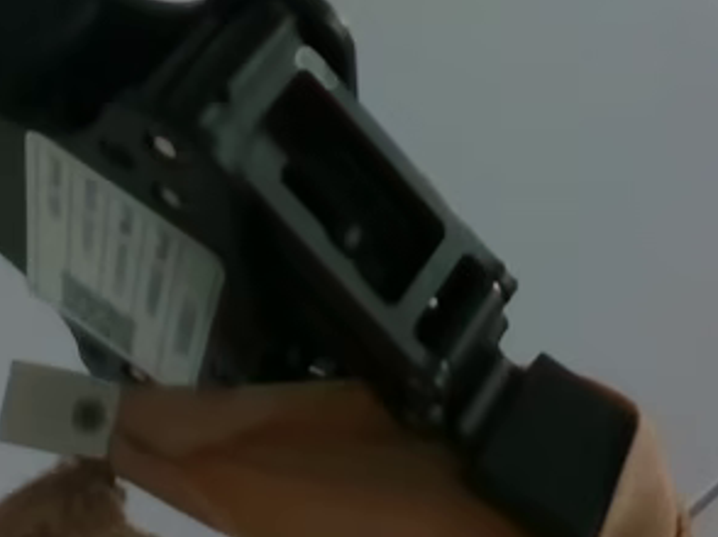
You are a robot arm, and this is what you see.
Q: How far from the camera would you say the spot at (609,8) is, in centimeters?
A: 73.6cm
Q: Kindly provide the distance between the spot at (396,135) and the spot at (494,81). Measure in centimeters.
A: 5.6cm
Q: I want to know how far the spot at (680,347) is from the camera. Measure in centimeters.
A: 59.4cm
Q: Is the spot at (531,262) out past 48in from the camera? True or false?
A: false
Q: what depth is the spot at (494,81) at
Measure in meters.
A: 0.719m
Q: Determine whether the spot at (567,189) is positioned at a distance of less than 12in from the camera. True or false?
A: false
